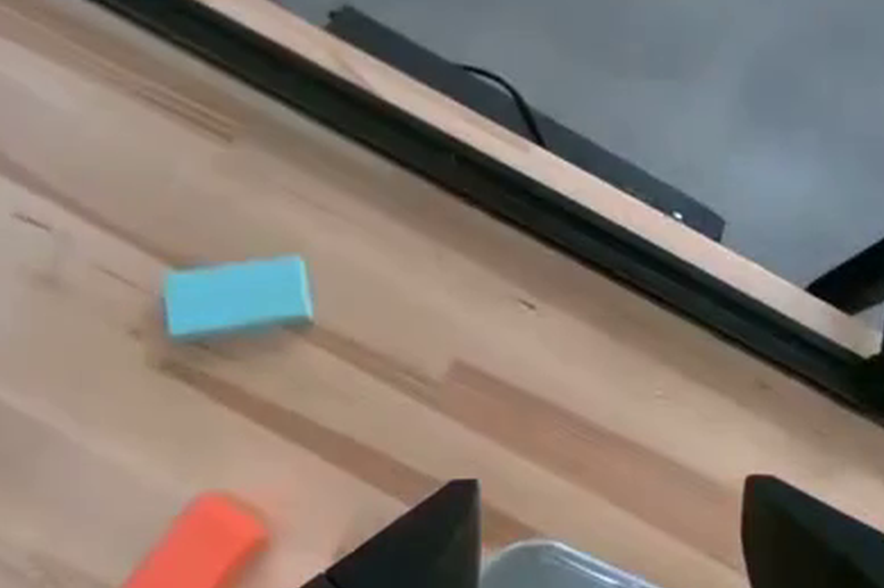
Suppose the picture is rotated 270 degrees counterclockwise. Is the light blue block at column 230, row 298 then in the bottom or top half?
top
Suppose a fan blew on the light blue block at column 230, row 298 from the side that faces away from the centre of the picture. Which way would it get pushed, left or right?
right
